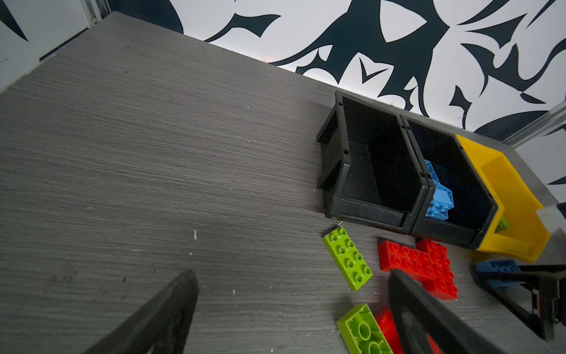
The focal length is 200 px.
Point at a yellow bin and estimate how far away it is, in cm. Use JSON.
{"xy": [519, 242], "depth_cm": 31.5}
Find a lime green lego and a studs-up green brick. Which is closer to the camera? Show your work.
Lime green lego: pixel (506, 223), depth ≈ 34.2 cm
Studs-up green brick: pixel (356, 272), depth ≈ 23.1 cm
Depths: 23.1 < 34.2
Answer: studs-up green brick
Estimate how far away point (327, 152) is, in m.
0.325
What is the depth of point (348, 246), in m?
0.243
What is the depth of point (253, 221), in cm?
23.7
